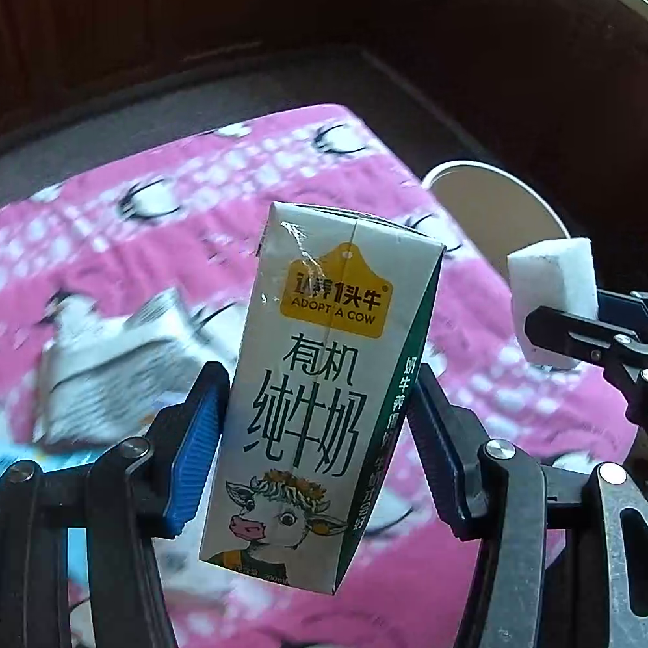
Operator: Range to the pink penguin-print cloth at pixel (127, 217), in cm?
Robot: 30.0
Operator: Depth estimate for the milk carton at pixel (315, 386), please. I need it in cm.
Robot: 10.1
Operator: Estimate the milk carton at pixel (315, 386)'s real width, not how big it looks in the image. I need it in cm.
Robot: 4.5
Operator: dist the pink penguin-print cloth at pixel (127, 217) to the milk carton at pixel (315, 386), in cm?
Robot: 26.4
